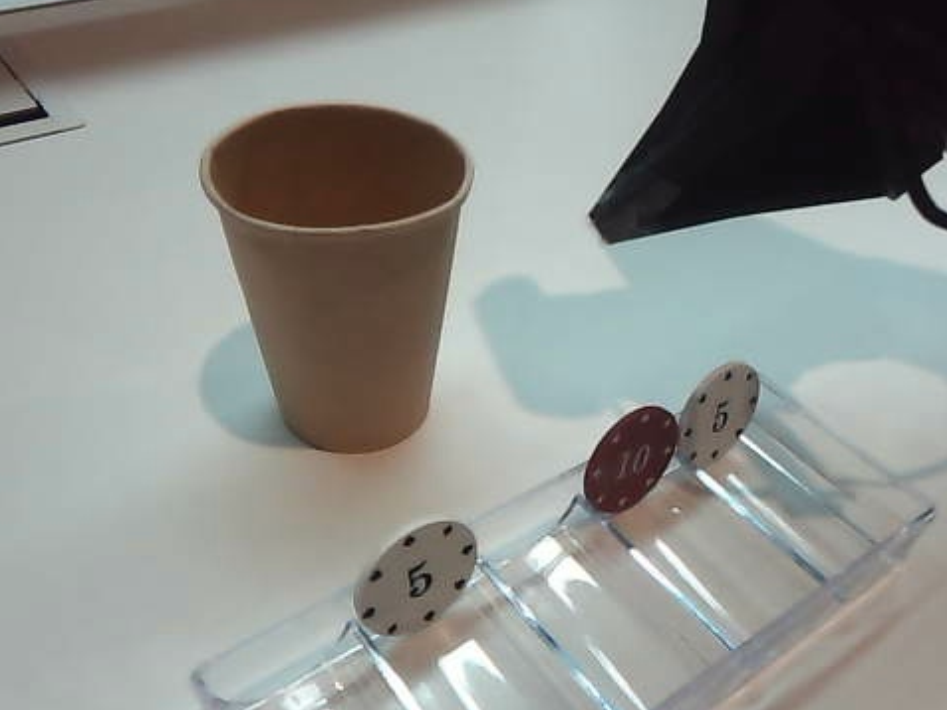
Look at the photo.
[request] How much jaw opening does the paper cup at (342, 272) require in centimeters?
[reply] 6.5
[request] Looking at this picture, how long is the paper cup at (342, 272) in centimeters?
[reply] 10.6
